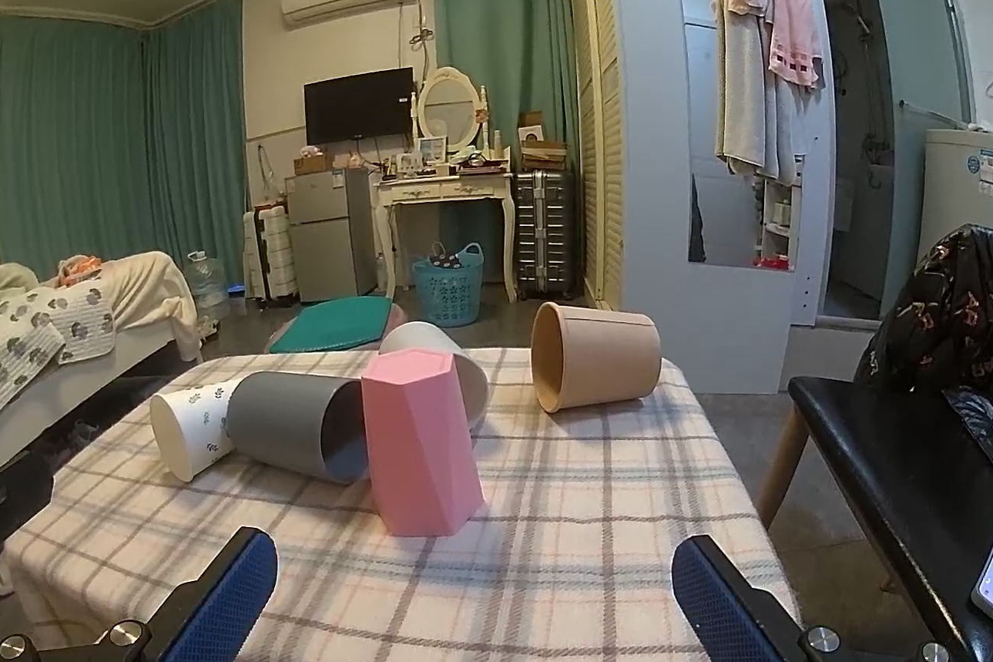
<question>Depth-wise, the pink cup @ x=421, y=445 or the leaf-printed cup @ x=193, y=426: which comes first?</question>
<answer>the pink cup</answer>
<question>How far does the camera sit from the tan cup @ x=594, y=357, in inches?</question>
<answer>13.5 in</answer>
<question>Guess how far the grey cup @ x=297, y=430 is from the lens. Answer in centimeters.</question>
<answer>28.2 cm</answer>
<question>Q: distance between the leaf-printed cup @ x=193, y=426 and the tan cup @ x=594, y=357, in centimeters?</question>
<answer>29.8 cm</answer>
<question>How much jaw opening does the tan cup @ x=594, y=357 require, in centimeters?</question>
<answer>7.4 cm</answer>
